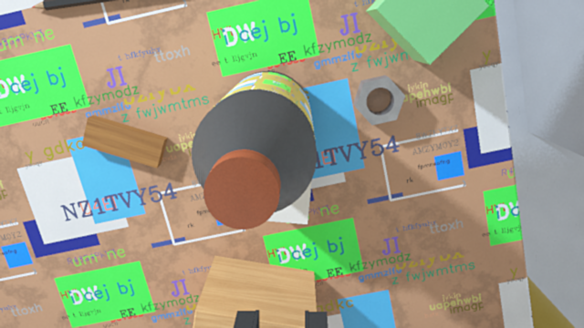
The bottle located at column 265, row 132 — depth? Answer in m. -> 0.236 m
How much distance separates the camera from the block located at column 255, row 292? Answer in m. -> 0.387 m
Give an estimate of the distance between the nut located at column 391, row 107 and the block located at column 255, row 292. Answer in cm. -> 17.0 cm
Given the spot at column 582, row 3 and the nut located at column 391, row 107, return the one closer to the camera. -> the nut located at column 391, row 107
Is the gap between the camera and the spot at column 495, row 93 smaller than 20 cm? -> no
